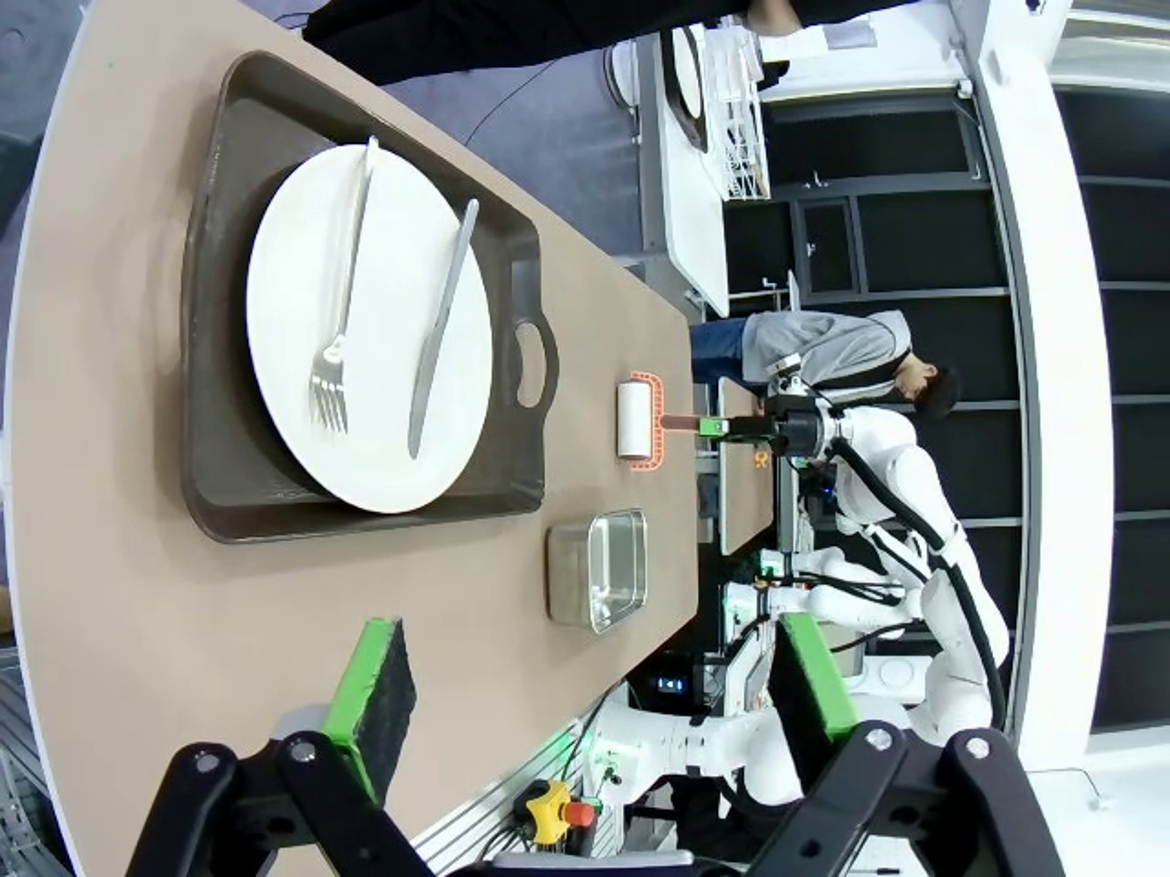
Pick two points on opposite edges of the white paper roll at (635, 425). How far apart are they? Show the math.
True span: about 10.6 cm
Endpoints: (635, 380), (635, 459)
Apparent span = 459 - 380 = 79 px
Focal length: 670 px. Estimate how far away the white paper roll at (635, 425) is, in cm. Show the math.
Depth = focal length * true span / apparent span = 670 * 10.6 / 79 = 89.9 cm
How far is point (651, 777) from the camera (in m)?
1.106
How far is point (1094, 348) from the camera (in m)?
3.207
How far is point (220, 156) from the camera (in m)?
0.325
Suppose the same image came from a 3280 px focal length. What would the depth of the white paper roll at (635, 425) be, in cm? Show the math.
Depth = focal length * true span / apparent span = 3280 * 10.6 / 79 = 440.1 cm
